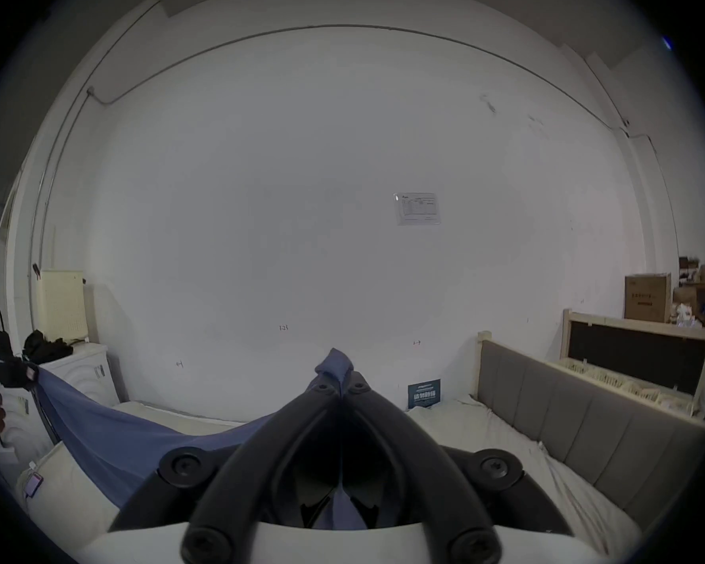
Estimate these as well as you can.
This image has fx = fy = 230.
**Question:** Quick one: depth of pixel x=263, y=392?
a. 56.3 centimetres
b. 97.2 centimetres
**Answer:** b

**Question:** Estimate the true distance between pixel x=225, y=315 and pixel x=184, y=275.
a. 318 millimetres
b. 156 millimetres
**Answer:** a

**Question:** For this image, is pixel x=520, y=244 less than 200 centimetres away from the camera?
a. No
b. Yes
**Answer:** b

